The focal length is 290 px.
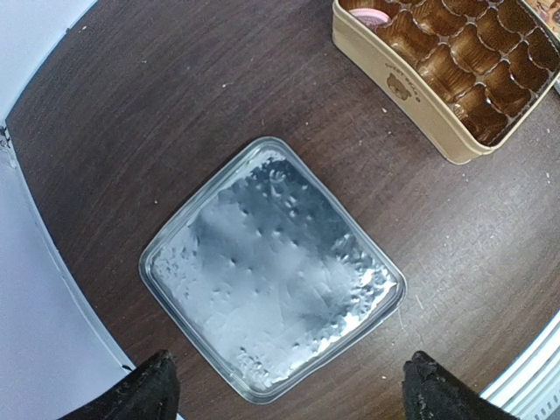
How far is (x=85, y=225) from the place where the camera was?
0.279 m

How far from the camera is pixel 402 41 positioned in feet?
0.715

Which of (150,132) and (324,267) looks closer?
(324,267)

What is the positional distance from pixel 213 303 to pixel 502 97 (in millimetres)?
325

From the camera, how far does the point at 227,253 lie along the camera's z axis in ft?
0.841

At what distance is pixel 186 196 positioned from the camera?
26.4 centimetres

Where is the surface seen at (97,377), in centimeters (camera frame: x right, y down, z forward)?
(-21.7, 18.0, 25.5)

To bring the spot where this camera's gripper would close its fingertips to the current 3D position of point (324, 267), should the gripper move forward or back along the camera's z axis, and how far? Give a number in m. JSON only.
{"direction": "forward", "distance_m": 0.153}

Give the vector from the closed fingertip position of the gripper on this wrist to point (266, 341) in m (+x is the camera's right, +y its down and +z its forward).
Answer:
(-0.020, 0.058, 0.158)

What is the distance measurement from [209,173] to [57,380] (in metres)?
0.276

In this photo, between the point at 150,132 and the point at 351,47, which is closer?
the point at 351,47

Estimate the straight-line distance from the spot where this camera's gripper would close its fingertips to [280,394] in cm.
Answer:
18.7

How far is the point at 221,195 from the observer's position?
0.257m

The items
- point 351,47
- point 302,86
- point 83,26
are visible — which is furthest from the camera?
point 83,26

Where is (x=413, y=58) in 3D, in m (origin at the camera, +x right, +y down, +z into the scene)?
(0.114, -0.146, 0.223)

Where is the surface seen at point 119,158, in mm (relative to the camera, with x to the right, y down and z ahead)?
(-179, -64, 274)

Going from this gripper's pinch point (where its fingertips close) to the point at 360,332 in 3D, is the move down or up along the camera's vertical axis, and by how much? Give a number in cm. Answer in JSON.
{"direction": "down", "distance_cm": 4.7}

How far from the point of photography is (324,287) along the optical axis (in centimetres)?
24.6

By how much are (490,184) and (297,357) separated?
0.241 m

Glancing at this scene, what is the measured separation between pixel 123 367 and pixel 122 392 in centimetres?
29.3

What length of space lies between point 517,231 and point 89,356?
18.91 inches

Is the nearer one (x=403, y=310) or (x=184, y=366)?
(x=403, y=310)

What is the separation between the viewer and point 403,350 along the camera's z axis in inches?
9.42

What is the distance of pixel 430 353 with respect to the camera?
23.6 centimetres

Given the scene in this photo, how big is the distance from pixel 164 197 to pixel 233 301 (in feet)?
0.387

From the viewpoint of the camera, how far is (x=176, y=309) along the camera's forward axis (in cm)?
26.2

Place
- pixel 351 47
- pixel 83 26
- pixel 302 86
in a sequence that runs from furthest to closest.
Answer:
pixel 83 26
pixel 302 86
pixel 351 47
